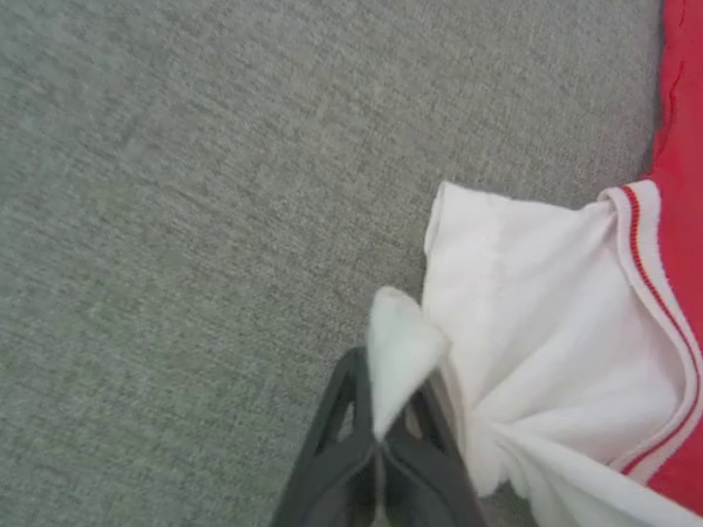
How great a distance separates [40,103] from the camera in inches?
4.63

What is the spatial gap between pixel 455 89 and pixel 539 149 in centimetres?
3.0

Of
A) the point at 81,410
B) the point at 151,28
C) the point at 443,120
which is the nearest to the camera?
the point at 81,410

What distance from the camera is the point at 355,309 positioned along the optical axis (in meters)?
0.131

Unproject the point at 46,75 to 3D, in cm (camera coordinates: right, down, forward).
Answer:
(-6.0, -3.7, 11.9)

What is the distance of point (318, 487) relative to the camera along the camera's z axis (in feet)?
0.231

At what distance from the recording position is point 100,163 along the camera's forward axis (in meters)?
0.119

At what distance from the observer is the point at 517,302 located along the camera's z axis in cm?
13.0

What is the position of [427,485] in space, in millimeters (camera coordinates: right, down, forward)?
(9, 28, 70)

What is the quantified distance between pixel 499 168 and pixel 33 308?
113 millimetres

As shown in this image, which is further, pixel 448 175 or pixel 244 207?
pixel 448 175

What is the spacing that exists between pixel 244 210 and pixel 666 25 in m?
0.182

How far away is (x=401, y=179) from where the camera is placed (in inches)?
5.60

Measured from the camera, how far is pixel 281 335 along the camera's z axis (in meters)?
0.124

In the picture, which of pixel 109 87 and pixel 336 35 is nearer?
pixel 109 87

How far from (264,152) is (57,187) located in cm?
4.1

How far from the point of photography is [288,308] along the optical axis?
0.125 metres

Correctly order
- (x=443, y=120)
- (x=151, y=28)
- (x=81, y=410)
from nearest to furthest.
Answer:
(x=81, y=410) → (x=151, y=28) → (x=443, y=120)

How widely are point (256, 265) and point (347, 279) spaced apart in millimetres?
21

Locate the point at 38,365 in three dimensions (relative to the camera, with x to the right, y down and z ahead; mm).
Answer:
(-57, 19, 108)

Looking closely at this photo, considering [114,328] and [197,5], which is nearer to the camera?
[114,328]

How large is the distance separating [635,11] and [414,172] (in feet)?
0.429

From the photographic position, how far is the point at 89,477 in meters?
0.107
